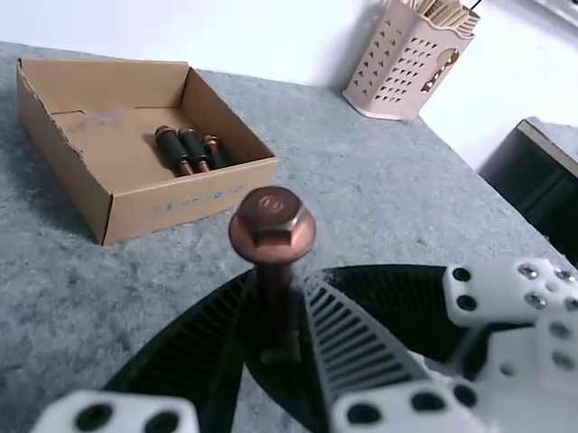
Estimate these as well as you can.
(1) From where the camera stands, is the surface at [271, 302] or the surface at [373, 84] closer?
Solution: The surface at [271, 302].
(2) Tell me the distance from the camera to the surface at [426, 91].
Solution: Approximately 701 millimetres.
(3) I need to know: is the surface at [519, 119] over 600 millimetres from the camera? Return a boolean.
Solution: True
(4) At what distance from the camera does the surface at [351, 293] appear?
Solution: Approximately 146 millimetres.
(5) i need the depth for the surface at [513, 349]
Solution: Approximately 117 millimetres.
(6) How far are the surface at [271, 302] and the surface at [351, 293] from each other?
Solution: Approximately 39 millimetres.
(7) Estimate the distance between the camera and the surface at [106, 259].
Solution: Approximately 273 millimetres.
(8) Give me the direct distance from the surface at [426, 91] to the surface at [513, 349].
Solution: Approximately 658 millimetres.
